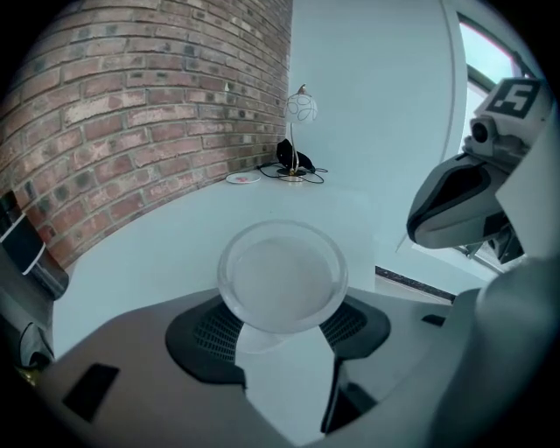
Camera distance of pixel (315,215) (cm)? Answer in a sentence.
It's 35 centimetres away.

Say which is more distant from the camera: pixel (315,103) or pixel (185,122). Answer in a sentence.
It's pixel (315,103).

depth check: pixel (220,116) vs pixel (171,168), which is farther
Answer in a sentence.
Pixel (220,116) lies farther out.

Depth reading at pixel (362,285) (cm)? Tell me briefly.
19 centimetres, roughly.

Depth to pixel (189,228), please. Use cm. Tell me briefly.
Close to 28 centimetres.

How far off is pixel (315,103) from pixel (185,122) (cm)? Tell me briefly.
Best guess: 46 centimetres.

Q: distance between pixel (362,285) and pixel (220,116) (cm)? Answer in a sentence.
I'd say 68 centimetres.

